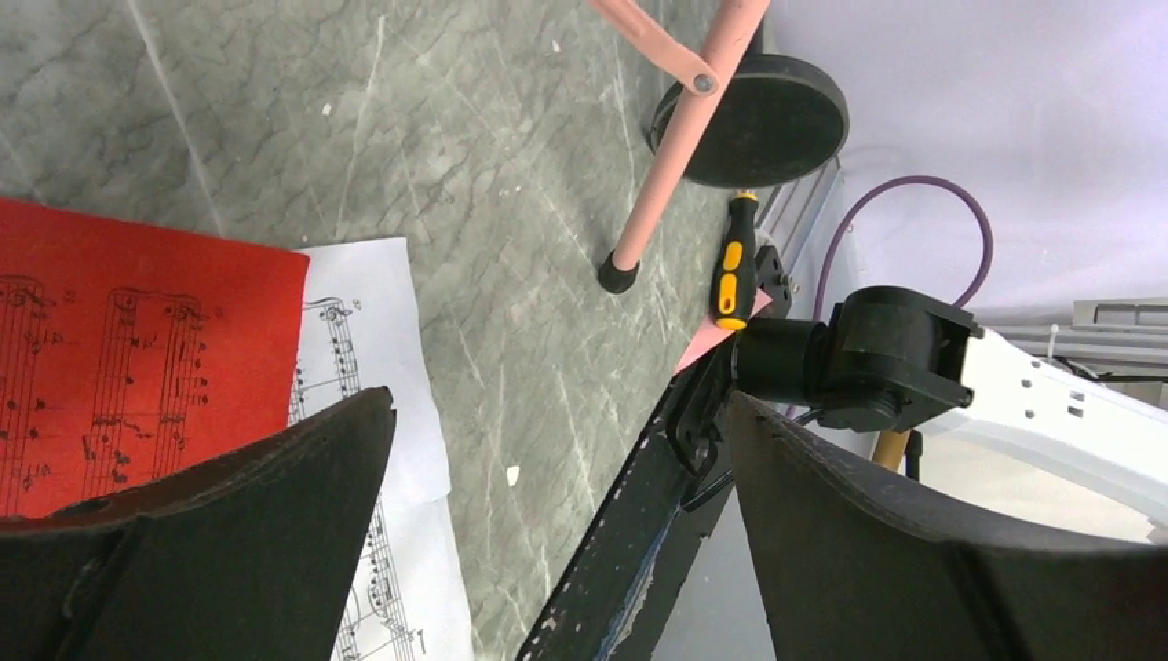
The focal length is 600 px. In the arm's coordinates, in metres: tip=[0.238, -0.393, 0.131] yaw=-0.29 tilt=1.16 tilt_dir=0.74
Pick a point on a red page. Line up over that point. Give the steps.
Red page: at (152, 310)
Spot straight below the gripper: (336, 381)
Error right in the image ≈ -0.059 m
Error up in the image ≈ 0.024 m
Image right, in the arm's axes = (cos(yaw), sin(yaw)) = (cos(-0.29), sin(-0.29)) = (0.958, -0.286)
Image up, in the arm's axes = (-sin(yaw), cos(yaw)) = (0.286, 0.958)
Move = error right · image right + error up · image up = -0.059 · (0.958, -0.286) + 0.024 · (0.286, 0.958) = (-0.050, 0.040) m
Target = tip + move = (0.238, -0.393) + (-0.050, 0.040) = (0.188, -0.353) m
Length of the move = √((-0.050)² + 0.040²) = 0.064 m
Lined up already (within 0.02 m)? 0.064 ≥ 0.02, so no
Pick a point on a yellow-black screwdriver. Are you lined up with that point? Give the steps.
Yellow-black screwdriver: at (736, 282)
Spot straight below the gripper: (336, 381)
Error right in the image ≈ 0.279 m
Error up in the image ≈ 0.059 m
Image right, in the arm's axes = (cos(yaw), sin(yaw)) = (cos(-0.29), sin(-0.29)) = (0.958, -0.286)
Image up, in the arm's axes = (-sin(yaw), cos(yaw)) = (0.286, 0.958)
Move = error right · image right + error up · image up = 0.279 · (0.958, -0.286) + 0.059 · (0.286, 0.958) = (0.284, -0.023) m
Target = tip + move = (0.238, -0.393) + (0.284, -0.023) = (0.522, -0.416) m
Length of the move = √(0.284² + (-0.023)²) = 0.285 m
Lined up (within 0.02 m)? 0.285 ≥ 0.02, so no
